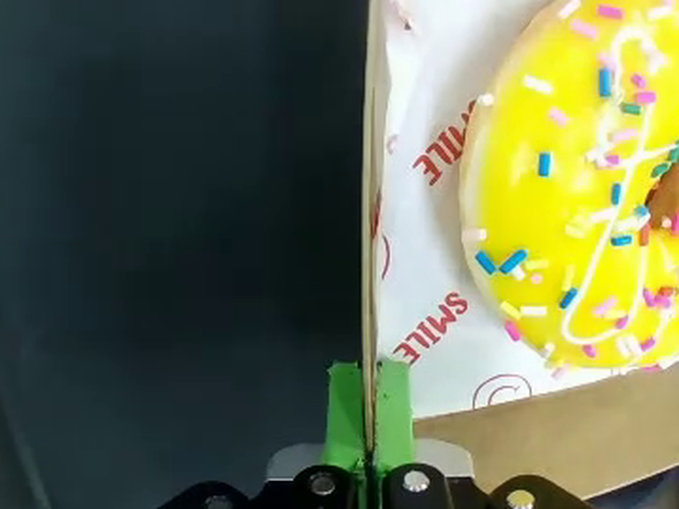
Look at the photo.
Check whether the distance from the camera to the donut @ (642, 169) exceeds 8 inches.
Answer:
No.
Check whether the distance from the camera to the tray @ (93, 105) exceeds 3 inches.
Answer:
Yes.
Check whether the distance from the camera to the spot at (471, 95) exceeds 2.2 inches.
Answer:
Yes.
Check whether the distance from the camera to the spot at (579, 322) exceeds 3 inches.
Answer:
Yes.
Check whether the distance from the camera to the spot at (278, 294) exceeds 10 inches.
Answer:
No.
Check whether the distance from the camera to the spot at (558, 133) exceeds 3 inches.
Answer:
Yes.
